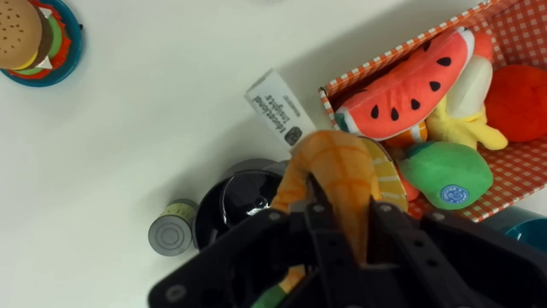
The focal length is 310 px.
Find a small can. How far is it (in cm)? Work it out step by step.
Position in the image: (171, 232)
Edge pixels: (168, 256), (175, 200)
Size in pixels = √((175 - 168)² + (256 - 200)²) = 56 px
True size ≈ 6.1 cm
Distance from the camera = focal length · true size / size in pixels = 310 · 6.1 / 56 = 33.8 cm
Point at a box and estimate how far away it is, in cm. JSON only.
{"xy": [363, 70], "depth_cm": 26.9}
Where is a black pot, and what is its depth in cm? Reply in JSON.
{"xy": [209, 209], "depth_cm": 29.4}
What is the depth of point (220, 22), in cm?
34.2
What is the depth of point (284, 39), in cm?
34.9
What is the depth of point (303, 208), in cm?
13.9
